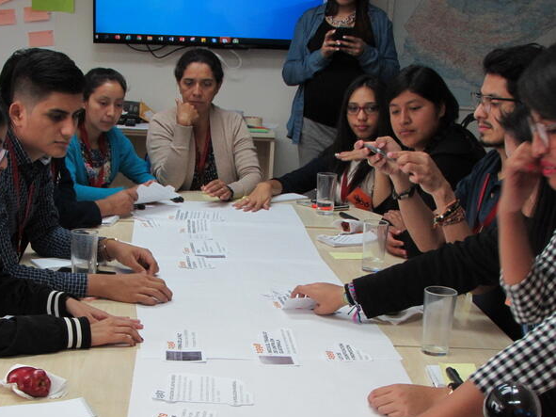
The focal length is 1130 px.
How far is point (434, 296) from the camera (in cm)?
227.0
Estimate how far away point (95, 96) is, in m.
3.851
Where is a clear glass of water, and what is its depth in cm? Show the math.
Position in the image: (437, 319)
Edge pixels: (434, 355), (441, 286)
Size in the image = √((441 - 434)² + (355 - 286)²) = 69 px
Physical size ≈ 13.9 cm
Depth = focal length · physical size / size in the image = 1130 · 13.9 / 69 = 227.6 cm
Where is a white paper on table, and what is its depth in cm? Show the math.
Position in the image: (203, 390)
Edge pixels: (154, 391), (251, 393)
Size in the image = √((251 - 154)² + (393 - 391)²) = 97 px
Physical size ≈ 17.7 cm
Depth = focal length · physical size / size in the image = 1130 · 17.7 / 97 = 206.2 cm
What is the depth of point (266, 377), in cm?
212.6
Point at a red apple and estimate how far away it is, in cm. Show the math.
Position in the image: (31, 380)
Edge pixels: (9, 373), (50, 388)
Size in the image = √((50 - 9)² + (388 - 373)²) = 44 px
Physical size ≈ 7.7 cm
Depth = focal length · physical size / size in the image = 1130 · 7.7 / 44 = 197.8 cm
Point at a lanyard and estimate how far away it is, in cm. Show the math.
Position in the image: (87, 156)
Edge pixels: (84, 122), (100, 186)
Size in the image = √((100 - 84)² + (186 - 122)²) = 66 px
Physical size ≈ 23.0 cm
Depth = focal length · physical size / size in the image = 1130 · 23.0 / 66 = 393.8 cm
